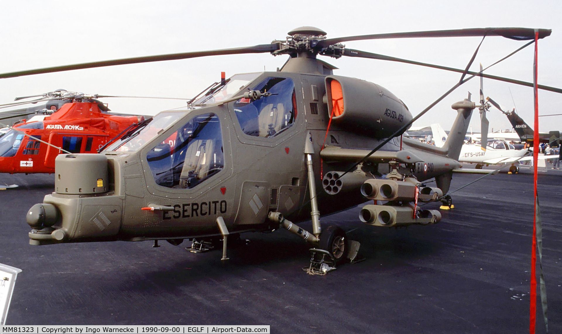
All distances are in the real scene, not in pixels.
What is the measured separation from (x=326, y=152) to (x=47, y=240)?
4210 mm

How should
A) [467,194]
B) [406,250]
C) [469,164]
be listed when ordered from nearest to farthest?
[406,250] → [467,194] → [469,164]

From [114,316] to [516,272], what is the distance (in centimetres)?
585

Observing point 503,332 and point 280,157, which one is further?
point 280,157

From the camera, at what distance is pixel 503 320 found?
193 inches

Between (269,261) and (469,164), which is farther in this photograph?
(469,164)

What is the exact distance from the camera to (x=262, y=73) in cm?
675

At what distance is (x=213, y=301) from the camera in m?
5.31

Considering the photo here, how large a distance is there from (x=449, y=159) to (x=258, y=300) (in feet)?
23.4

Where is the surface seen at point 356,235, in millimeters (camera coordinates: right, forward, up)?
(1609, 9305, -1460)

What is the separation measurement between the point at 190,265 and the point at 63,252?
2.47 meters

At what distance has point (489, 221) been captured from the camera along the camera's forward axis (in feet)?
36.8

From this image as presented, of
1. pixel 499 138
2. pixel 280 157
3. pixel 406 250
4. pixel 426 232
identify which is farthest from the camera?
pixel 499 138

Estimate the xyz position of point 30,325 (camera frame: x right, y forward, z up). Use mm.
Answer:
(-2614, 4562, -1656)

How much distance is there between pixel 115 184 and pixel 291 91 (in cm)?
315

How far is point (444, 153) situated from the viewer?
438 inches

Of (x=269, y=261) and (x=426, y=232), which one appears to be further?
(x=426, y=232)

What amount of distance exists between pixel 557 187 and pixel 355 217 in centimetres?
1331

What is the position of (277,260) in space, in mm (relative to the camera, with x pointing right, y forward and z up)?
(-65, 7168, -1537)

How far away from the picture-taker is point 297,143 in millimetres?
6945

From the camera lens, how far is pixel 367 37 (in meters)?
5.74

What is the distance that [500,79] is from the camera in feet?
21.7

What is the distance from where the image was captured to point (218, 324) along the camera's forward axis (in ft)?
15.3
